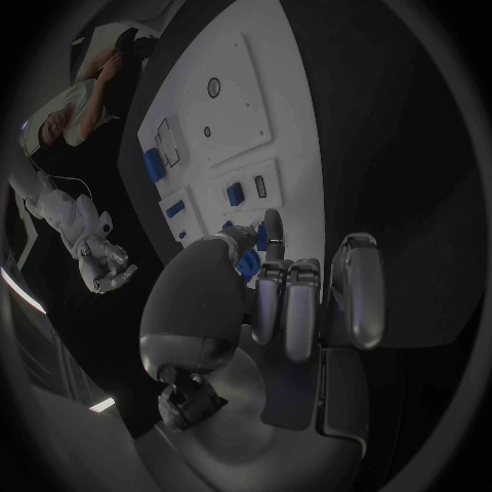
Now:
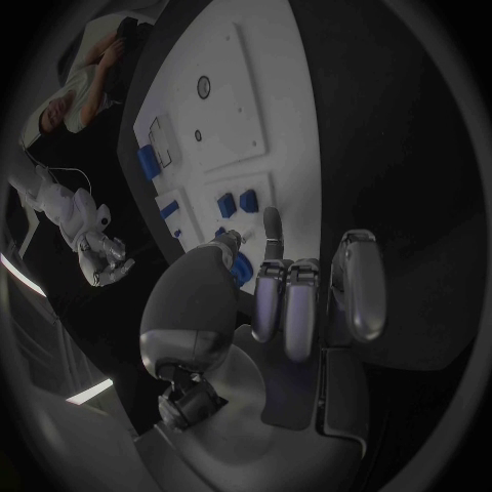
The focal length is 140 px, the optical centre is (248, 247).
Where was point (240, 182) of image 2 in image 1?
[248, 171]
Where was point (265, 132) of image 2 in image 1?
[271, 123]
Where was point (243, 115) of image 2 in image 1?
[250, 109]
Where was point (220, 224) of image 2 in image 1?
[227, 218]
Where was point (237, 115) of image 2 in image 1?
[245, 109]
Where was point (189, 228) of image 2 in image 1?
[194, 227]
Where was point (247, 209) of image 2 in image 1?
[255, 195]
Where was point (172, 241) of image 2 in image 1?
[175, 246]
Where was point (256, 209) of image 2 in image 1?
[264, 194]
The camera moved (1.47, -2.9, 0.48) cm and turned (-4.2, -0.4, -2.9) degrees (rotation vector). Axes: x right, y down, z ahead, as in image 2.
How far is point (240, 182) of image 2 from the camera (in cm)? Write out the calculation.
Same point in image 1: (248, 171)
Lens distortion: too large to triangulate
Estimated depth ≈ 15.7 cm
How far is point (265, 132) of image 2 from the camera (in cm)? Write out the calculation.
Same point in image 1: (271, 123)
Lens distortion: too large to triangulate
Estimated depth ≈ 11.7 cm
